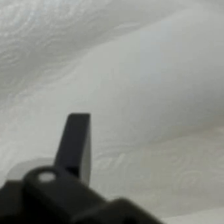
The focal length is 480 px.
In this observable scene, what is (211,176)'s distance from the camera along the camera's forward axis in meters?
0.331

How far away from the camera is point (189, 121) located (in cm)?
30.0

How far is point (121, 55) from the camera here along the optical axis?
0.277 metres

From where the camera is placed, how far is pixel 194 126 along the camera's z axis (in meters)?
0.304

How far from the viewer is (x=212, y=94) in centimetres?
28.5

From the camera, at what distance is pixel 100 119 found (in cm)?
30.0

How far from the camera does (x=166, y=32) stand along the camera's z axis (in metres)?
0.268

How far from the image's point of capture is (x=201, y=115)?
29.6 cm

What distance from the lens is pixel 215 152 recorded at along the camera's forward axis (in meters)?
0.320
